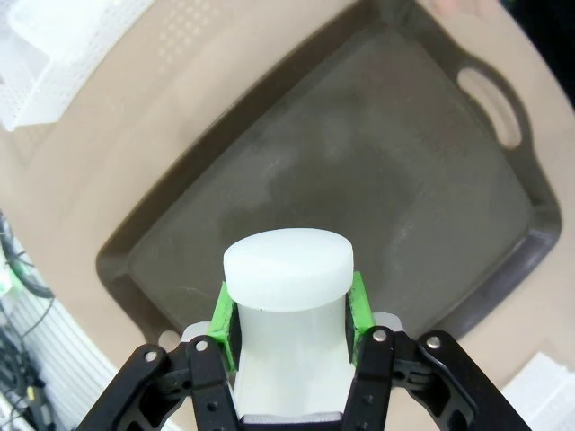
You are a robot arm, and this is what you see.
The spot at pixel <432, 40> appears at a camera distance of 9.0 inches.
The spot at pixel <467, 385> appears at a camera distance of 3.0 inches.
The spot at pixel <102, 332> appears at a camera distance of 12.8 inches.
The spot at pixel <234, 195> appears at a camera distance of 11.0 inches.
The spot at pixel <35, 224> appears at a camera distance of 12.1 inches.
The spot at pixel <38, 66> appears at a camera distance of 10.3 inches.
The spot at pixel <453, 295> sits 11.0 inches from the camera.
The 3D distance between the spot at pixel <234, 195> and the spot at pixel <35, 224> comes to 10.1 inches.
